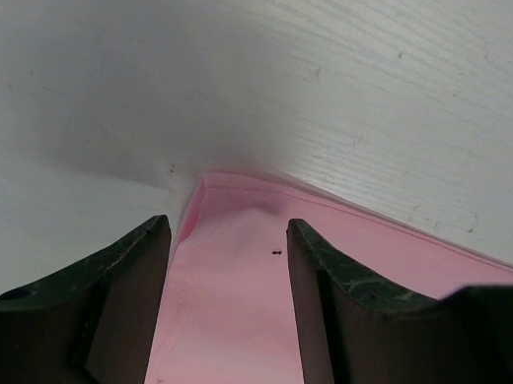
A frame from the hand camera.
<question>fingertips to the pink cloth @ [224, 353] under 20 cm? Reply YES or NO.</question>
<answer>YES.</answer>
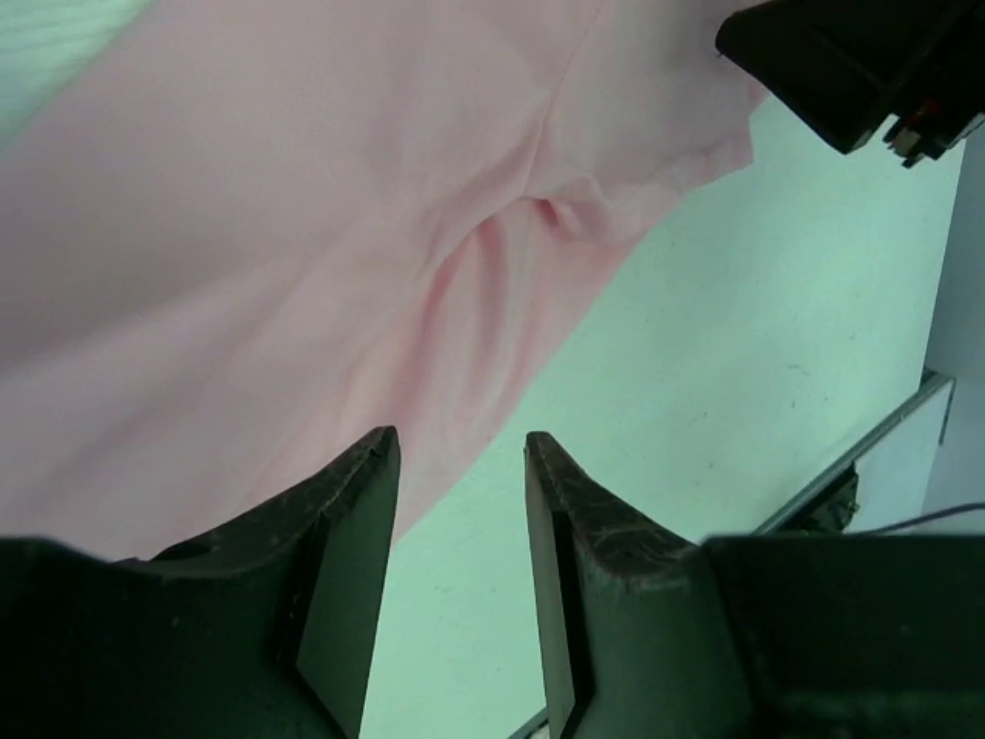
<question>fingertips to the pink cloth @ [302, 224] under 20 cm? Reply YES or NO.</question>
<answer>YES.</answer>
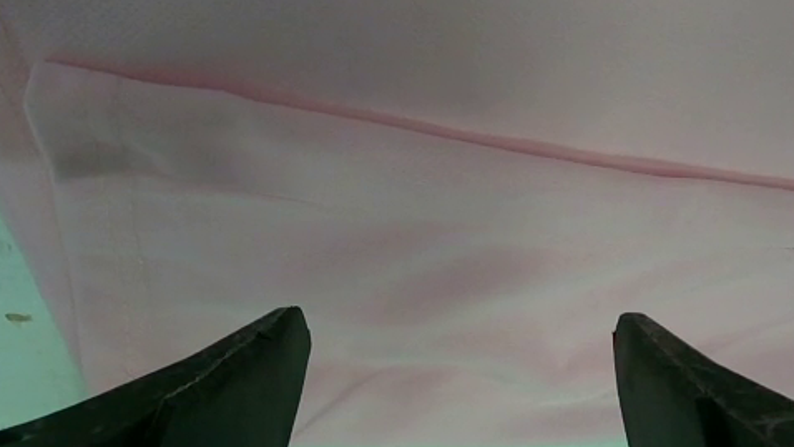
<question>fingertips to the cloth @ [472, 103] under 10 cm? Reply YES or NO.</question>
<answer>YES.</answer>
